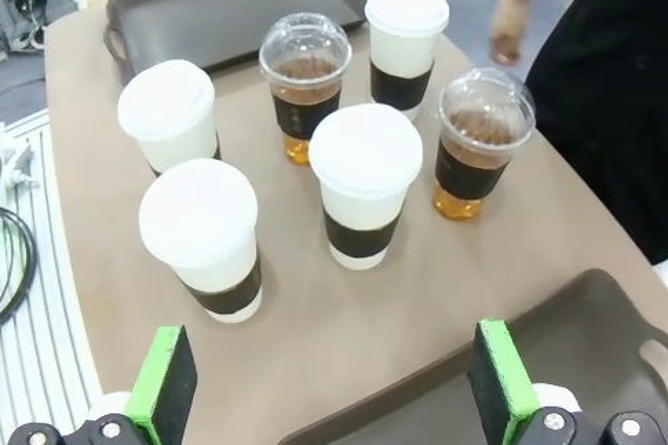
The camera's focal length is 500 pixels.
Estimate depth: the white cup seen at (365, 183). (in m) 0.368 m
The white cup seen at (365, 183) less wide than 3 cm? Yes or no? No
